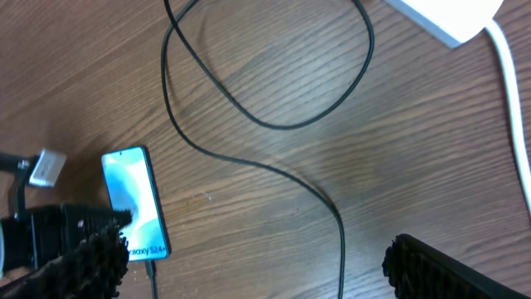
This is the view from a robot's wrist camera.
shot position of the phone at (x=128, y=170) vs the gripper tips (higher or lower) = Higher
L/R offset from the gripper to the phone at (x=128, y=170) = Left: 186 mm
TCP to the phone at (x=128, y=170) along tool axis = 248 mm
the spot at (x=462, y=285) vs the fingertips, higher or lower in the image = Lower
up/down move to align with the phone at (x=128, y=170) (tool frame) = Down: 109 mm
